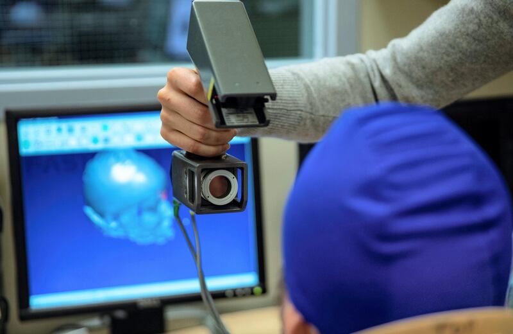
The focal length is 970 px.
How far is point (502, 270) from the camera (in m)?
0.923
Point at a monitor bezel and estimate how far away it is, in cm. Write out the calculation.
Pixel: (20, 219)
Edges: (11, 193), (265, 272)
Size in pixels = sqrt((265 - 11)^2 + (272 - 193)^2) = 266 px
Actual size: about 42.3 cm
Distance from the camera = focal length * actual size / size in pixels = 970 * 42.3 / 266 = 154.3 cm
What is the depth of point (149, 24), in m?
1.888
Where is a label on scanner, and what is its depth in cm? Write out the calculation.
Pixel: (240, 116)
Edges: (222, 114), (257, 118)
Size in pixels = sqrt((257 - 222)^2 + (118 - 114)^2) = 35 px
Actual size: about 3.6 cm
Distance from the camera = focal length * actual size / size in pixels = 970 * 3.6 / 35 = 99.8 cm
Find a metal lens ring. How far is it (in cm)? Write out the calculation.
Pixel: (229, 191)
Edges: (201, 180), (236, 193)
Size in pixels = sqrt((236 - 201)^2 + (193 - 180)^2) = 37 px
Actual size: about 4.1 cm
Distance from the camera = focal length * actual size / size in pixels = 970 * 4.1 / 37 = 107.5 cm
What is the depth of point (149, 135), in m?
1.563
